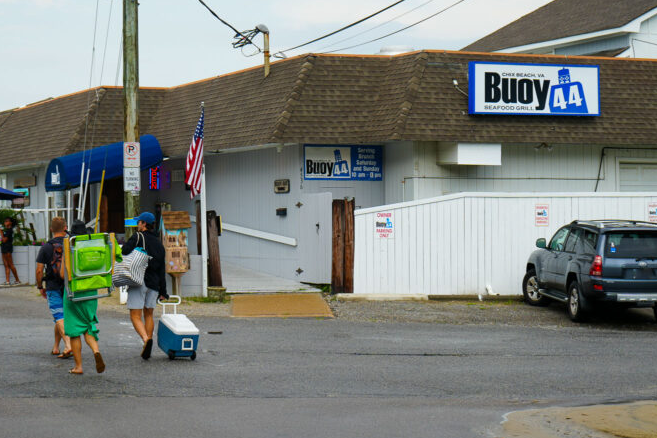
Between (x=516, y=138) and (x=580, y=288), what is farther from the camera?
(x=516, y=138)

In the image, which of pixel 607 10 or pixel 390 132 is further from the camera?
pixel 607 10

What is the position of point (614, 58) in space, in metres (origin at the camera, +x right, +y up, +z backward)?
(6.94, 3.90, -26.42)

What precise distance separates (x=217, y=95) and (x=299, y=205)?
5107 millimetres

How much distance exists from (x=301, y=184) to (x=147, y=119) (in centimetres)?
801

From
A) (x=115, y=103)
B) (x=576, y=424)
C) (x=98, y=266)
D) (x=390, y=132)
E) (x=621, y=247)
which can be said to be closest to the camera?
(x=576, y=424)

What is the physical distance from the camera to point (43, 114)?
112 ft

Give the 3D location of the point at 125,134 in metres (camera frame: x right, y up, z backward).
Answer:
(-3.79, 1.58, -20.26)

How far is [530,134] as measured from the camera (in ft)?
80.1

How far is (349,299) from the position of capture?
70.9 ft

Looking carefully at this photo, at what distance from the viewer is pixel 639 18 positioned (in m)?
32.8

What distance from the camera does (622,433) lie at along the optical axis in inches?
385

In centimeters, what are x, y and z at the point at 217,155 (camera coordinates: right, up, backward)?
(-288, 165, -2821)

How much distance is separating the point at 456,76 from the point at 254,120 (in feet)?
15.6

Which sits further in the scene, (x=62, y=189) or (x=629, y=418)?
(x=62, y=189)

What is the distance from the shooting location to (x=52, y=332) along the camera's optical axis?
16466mm

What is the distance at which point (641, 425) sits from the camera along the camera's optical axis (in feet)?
33.1

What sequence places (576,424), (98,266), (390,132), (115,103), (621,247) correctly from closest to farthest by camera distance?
(576,424) → (98,266) → (621,247) → (390,132) → (115,103)

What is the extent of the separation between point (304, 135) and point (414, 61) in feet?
10.3

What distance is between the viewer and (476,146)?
23.8 meters

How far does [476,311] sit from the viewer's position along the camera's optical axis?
2064 centimetres

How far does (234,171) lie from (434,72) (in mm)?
5938

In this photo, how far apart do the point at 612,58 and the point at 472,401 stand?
16717 mm
